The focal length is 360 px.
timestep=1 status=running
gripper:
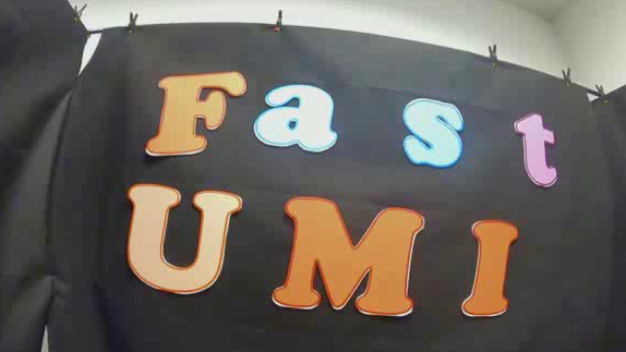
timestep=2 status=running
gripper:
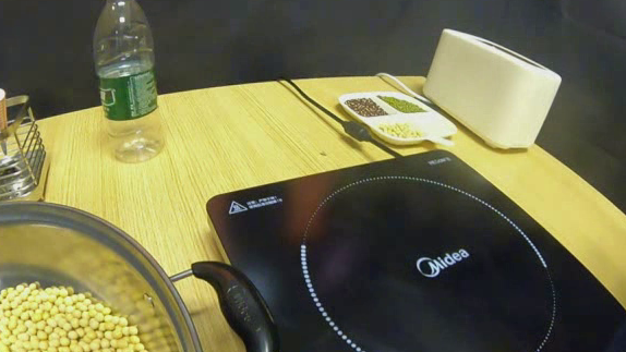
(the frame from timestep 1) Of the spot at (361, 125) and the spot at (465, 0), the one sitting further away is the spot at (465, 0).
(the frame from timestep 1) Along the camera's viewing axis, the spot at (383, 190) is 78.5 cm out.
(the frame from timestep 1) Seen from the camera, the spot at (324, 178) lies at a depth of 81.3 cm.
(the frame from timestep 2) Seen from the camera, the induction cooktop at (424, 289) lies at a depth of 19.6 cm.
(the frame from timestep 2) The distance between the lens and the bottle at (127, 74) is 29.6 cm.
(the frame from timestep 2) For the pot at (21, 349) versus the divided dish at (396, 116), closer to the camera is the pot.
